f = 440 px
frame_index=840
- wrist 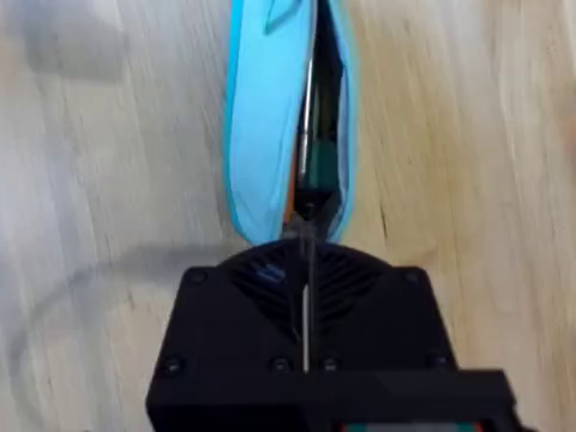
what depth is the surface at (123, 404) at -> The surface at (123, 404) appears at a camera distance of 33.1 cm.
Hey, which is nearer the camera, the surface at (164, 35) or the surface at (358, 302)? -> Checking the surface at (164, 35) against the surface at (358, 302), the one with less depth is the surface at (358, 302).
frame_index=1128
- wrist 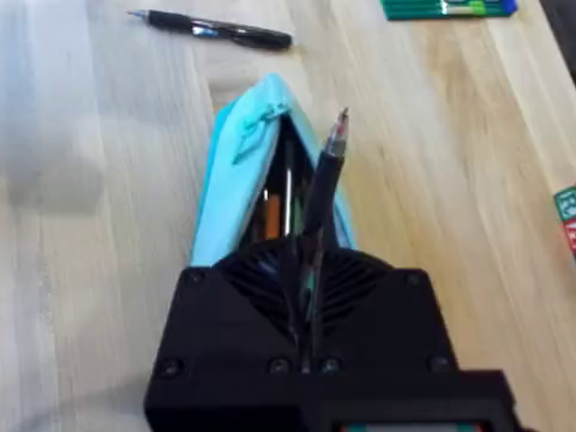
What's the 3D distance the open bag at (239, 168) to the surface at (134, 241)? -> As the crow flies, the open bag at (239, 168) to the surface at (134, 241) is 10.5 cm.
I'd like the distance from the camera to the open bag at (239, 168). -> The depth of the open bag at (239, 168) is 29.9 cm.
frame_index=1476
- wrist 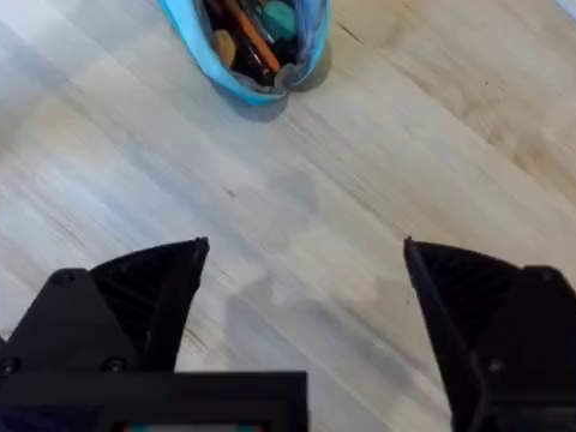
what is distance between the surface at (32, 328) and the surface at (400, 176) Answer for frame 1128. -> The 3D distance between the surface at (32, 328) and the surface at (400, 176) comes to 31.6 cm.
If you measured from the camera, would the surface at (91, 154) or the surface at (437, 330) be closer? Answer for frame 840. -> Comparing the surface at (91, 154) and the surface at (437, 330), the smaller distance from the camera belongs to the surface at (437, 330).
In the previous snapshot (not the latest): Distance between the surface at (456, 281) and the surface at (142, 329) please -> Between the surface at (456, 281) and the surface at (142, 329), the distance is 26.4 cm.
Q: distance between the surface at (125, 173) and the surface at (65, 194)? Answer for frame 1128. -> In the real scene, the surface at (125, 173) and the surface at (65, 194) are separated by 4.5 cm, point to point.
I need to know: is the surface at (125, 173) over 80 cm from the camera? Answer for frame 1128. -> no
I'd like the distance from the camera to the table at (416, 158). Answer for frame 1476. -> The range from the camera to the table at (416, 158) is 44.5 cm.
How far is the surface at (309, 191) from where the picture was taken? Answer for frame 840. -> The picture puts the surface at (309, 191) at a depth of 33.4 cm.
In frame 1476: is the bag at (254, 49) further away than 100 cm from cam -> no
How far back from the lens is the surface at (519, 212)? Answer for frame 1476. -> Relative to the camera, the surface at (519, 212) sits at a depth of 44.0 cm.
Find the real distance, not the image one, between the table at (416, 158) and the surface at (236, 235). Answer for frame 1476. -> As the crow flies, the table at (416, 158) to the surface at (236, 235) is 20.0 cm.
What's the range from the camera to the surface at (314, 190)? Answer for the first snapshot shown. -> The camera sees the surface at (314, 190) at a depth of 33.5 cm.
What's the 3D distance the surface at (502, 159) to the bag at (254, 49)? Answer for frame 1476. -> The segment joining the surface at (502, 159) and the bag at (254, 49) has a length of 27.4 cm.
